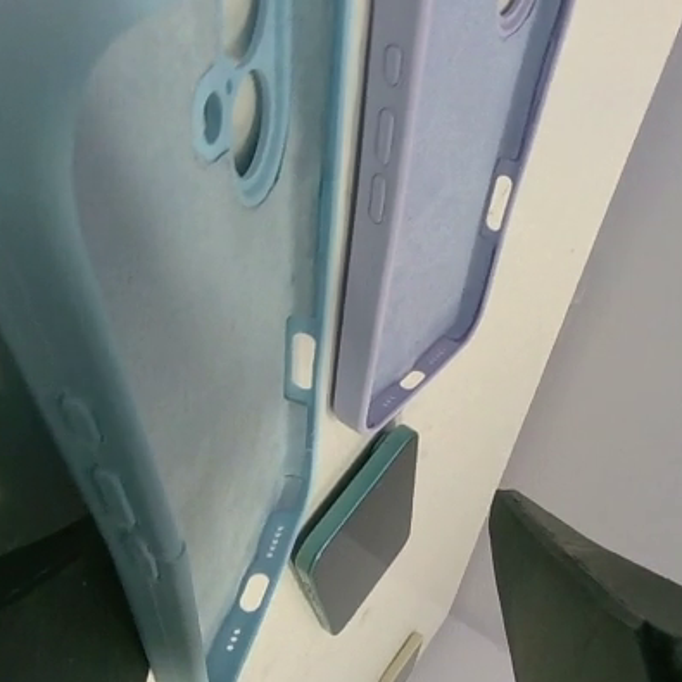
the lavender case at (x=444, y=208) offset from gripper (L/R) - 0.03 m to the right
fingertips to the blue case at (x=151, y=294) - 0.06 m
